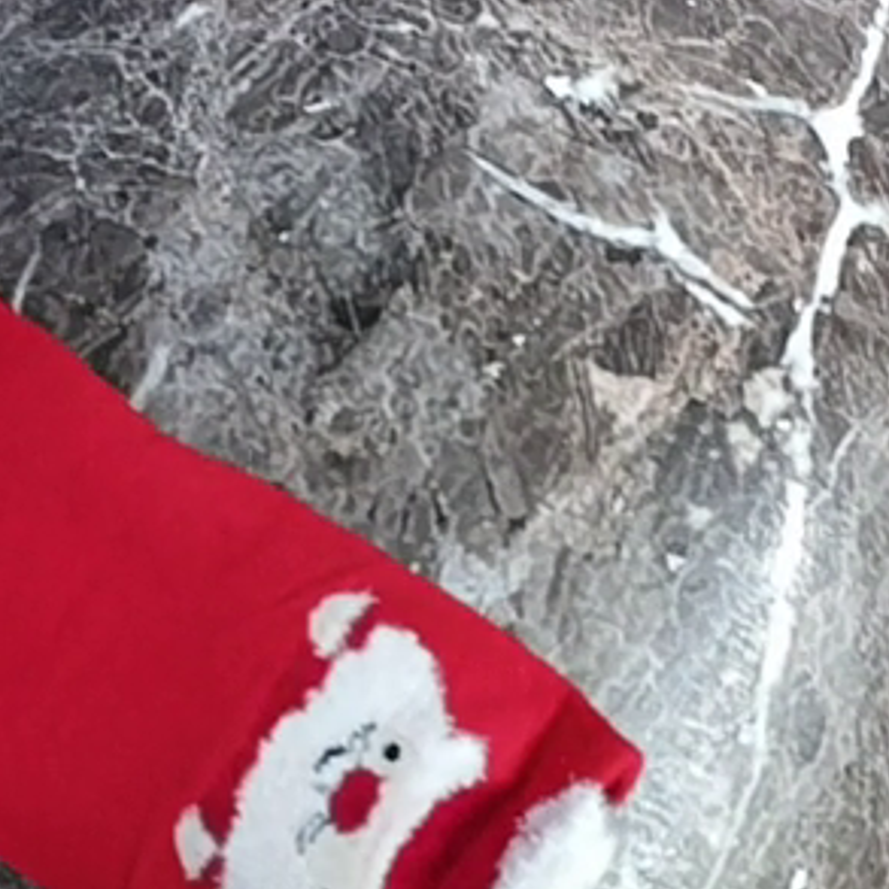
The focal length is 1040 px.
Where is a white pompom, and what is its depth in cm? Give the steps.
Location: (556, 863)
Edge pixels: (513, 838), (595, 884)
Apparent size = sqrt((595 - 513)**2 + (884 - 838)**2) = 94 px
Real size ~ 1.5 cm
Depth = focal length * real size / apparent size = 1040 * 1.5 / 94 = 16.6 cm
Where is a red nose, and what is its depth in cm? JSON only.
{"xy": [353, 802], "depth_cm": 17.5}
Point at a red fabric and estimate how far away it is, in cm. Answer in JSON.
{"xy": [65, 611], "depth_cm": 16.9}
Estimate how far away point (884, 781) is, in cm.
20.8
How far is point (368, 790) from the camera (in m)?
0.18
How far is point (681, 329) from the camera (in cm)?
22.3
